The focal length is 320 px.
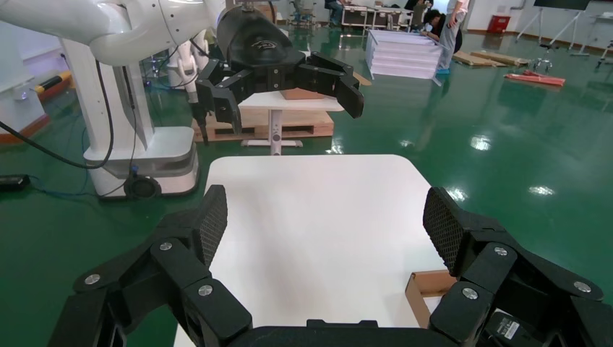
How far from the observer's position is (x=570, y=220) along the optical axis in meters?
1.813

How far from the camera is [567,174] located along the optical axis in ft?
7.258

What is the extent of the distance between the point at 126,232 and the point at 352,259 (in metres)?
1.421

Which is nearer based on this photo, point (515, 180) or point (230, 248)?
point (230, 248)

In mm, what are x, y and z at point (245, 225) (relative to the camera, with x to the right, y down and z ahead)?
(-138, 107, 688)

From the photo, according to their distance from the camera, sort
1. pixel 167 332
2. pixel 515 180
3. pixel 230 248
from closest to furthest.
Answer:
pixel 230 248 < pixel 167 332 < pixel 515 180

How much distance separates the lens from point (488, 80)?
13.256 ft

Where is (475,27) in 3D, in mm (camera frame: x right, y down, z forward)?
(3580, -3219, 6711)

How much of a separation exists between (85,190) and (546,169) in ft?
10.167

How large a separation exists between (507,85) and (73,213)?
14.791ft

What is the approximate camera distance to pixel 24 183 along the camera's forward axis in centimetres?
189.7

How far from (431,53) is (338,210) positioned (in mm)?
4105

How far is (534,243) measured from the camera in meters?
1.658

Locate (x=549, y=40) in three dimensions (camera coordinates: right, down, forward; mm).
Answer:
(4764, -2704, 6165)

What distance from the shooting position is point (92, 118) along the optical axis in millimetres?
1284

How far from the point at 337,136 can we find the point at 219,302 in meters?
2.715

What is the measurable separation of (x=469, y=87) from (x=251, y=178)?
3777 mm

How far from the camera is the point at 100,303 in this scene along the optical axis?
0.079m

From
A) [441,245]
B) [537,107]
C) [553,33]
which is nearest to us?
[441,245]

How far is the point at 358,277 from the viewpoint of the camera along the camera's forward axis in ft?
1.873

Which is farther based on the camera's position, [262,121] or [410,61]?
[410,61]

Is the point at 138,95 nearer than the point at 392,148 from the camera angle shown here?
Yes

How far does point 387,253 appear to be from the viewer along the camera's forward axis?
61.8cm
